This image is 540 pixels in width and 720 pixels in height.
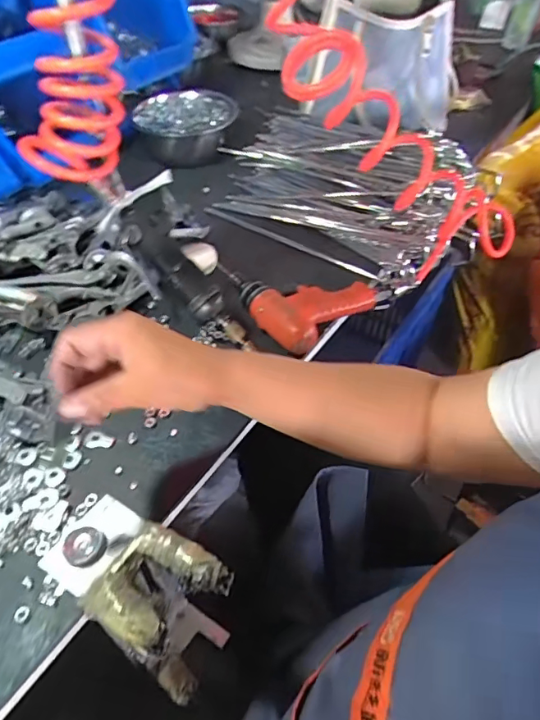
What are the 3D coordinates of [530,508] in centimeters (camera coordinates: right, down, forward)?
(15.0, 8.5, 29.0)

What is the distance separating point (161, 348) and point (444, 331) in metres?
1.220

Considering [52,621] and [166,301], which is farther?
[166,301]

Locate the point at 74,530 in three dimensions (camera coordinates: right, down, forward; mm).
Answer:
(-163, 142, 418)

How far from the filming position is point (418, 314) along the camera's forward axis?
2.941 ft

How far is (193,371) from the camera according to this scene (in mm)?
354

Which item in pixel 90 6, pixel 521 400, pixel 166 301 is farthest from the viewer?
pixel 166 301

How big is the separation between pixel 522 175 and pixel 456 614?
2.995 feet

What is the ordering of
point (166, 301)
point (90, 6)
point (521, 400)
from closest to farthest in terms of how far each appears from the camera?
1. point (521, 400)
2. point (90, 6)
3. point (166, 301)

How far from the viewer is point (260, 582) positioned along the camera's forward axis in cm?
90.6

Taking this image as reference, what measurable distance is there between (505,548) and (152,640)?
0.236 meters

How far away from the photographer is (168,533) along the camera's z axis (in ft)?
1.287

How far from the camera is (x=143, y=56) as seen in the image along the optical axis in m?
0.909

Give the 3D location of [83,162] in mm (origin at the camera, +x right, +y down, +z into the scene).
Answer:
(-192, -203, 518)

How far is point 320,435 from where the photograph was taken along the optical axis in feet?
1.367

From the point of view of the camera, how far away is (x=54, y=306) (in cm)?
59.3

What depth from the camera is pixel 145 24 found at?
100.3cm

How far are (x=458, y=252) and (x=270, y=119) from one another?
0.463 metres

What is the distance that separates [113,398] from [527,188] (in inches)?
37.40

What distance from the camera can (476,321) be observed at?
1.169m

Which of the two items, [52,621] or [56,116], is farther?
[56,116]

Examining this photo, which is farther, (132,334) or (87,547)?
(87,547)

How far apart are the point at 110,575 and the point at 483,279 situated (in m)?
0.974
